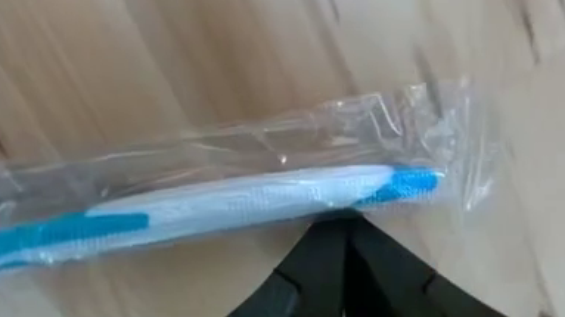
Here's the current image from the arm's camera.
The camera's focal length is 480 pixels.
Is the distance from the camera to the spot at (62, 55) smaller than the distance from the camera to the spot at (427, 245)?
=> Yes
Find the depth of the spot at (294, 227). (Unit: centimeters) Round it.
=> 10
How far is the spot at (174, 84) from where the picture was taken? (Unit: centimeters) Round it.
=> 9
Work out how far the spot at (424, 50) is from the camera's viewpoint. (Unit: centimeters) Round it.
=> 10
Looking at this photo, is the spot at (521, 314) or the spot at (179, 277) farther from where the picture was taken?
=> spot at (521, 314)
